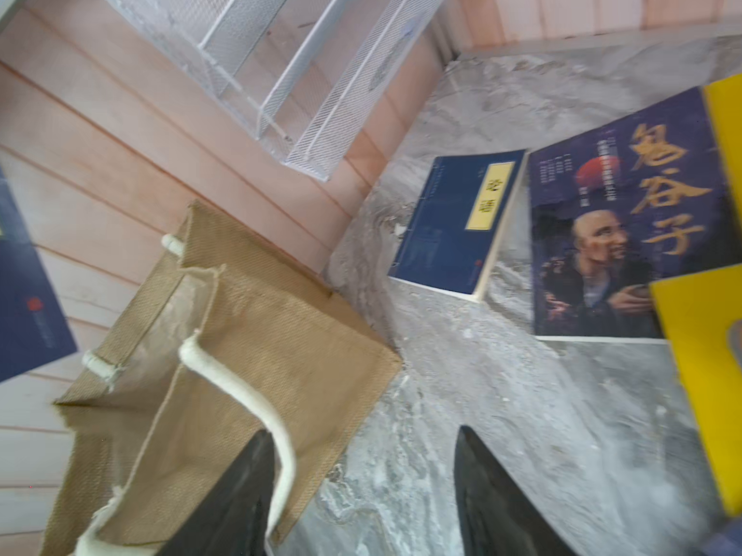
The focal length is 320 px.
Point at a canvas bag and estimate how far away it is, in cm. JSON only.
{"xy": [229, 304], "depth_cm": 23.3}
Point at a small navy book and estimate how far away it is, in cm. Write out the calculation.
Pixel: (448, 249)
Edge pixels: (434, 289), (478, 154)
Apparent size = √((478 - 434)² + (289 - 154)²) = 142 px
Actual size ≈ 18.7 cm
Depth = focal length · actual size / apparent size = 320 · 18.7 / 142 = 42.1 cm
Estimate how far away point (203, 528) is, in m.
0.061
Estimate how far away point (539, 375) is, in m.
0.305
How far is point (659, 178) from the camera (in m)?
0.297
